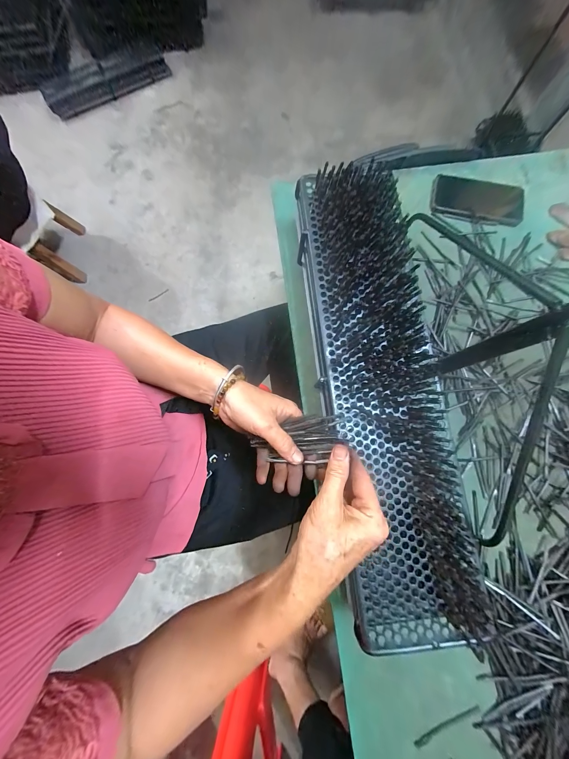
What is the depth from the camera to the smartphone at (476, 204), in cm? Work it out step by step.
Edges: (431, 194), (523, 208)
True span across the view ≈ 17.2 cm
Span in pixels = √((523 - 431)² + (208 - 194)²) = 93 px
Focal length ≈ 250 px
Distance from the camera = focal length · true span / span in pixels = 250 · 17.2 / 93 = 46.2 cm
